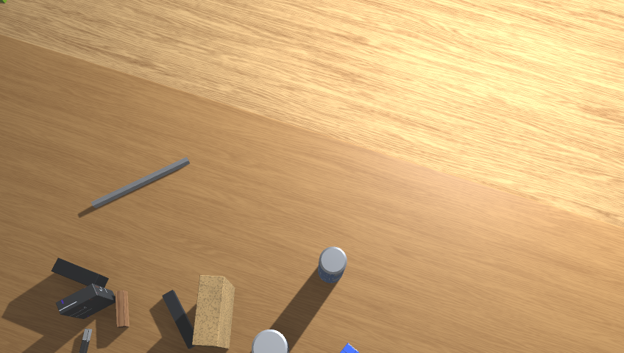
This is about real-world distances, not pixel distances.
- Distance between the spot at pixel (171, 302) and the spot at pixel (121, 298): 9.9cm
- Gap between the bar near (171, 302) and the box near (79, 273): 12.3cm
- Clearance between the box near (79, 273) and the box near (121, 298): 3.3cm
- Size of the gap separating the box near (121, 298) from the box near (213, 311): 16.2cm
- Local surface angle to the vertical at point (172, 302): 89°
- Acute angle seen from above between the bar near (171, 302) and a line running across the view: 60°
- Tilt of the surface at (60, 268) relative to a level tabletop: 0°
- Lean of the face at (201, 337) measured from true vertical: 90°
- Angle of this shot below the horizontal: 72°
